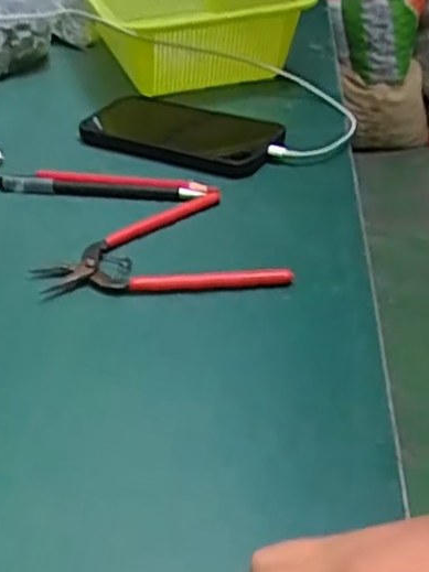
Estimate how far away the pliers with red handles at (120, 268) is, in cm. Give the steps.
Opposite edges: (42, 291), (293, 275)
True size: about 16.5 cm
Apparent size = sqrt((293 - 42)^2 + (291 - 275)^2) = 252 px
Focal length: about 720 px
Distance from the camera = focal length * true size / apparent size = 720 * 16.5 / 252 = 47.1 cm
